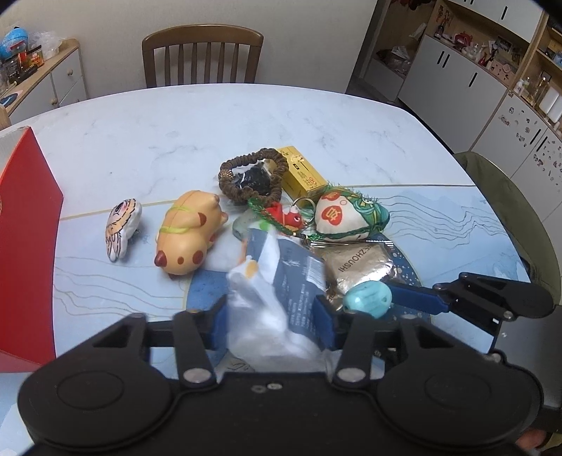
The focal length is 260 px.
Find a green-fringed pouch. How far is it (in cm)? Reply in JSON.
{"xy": [350, 216], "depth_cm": 23.4}
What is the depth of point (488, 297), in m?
0.135
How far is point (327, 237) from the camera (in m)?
0.244
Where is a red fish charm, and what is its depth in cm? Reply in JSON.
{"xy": [285, 216], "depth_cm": 24.9}
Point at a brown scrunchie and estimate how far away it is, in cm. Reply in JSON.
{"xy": [253, 179], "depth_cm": 25.7}
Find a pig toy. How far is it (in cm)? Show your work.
Position in the image: (188, 235)
Opposite edges: (165, 272), (210, 192)
Span in pixels = sqrt((210 - 165)^2 + (272 - 192)^2) = 92 px
Actual span ≈ 7.5 cm
Depth = focal length * actual span / span in pixels = 260 * 7.5 / 92 = 21.2 cm
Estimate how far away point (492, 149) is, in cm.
134.4
